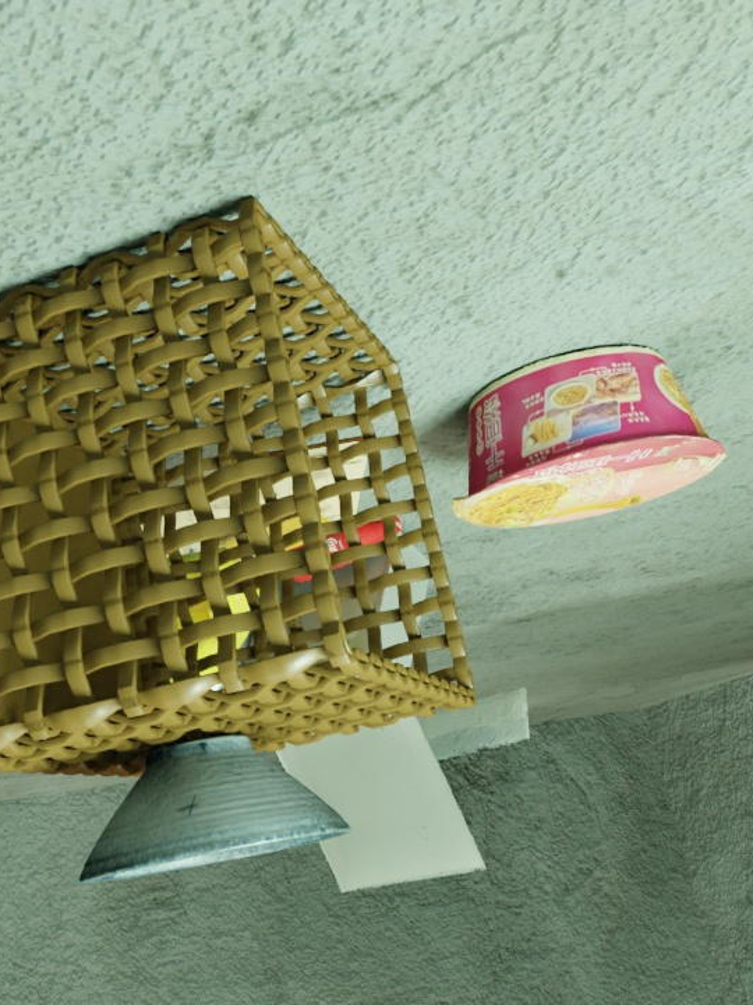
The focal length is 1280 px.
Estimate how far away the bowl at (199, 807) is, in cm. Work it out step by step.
Opposite edges: (81, 872), (349, 826)
True span ≈ 13.7 cm
Apparent span = √((349 - 81)² + (872 - 826)²) = 272 px
Distance = focal length · true span / apparent span = 1280 · 13.7 / 272 = 64.5 cm
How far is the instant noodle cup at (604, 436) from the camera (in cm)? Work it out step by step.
Opposite edges: (452, 509), (719, 443)
True span ≈ 19.1 cm
Apparent span = √((719 - 452)² + (509 - 443)²) = 275 px
Distance = focal length · true span / apparent span = 1280 · 19.1 / 275 = 88.9 cm
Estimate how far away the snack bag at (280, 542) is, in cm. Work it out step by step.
Opposite edges: (221, 541), (331, 524)
True span ≈ 8.8 cm
Apparent span = √((331 - 221)² + (541 - 524)²) = 111 px
Distance = focal length · true span / apparent span = 1280 · 8.8 / 111 = 101.5 cm
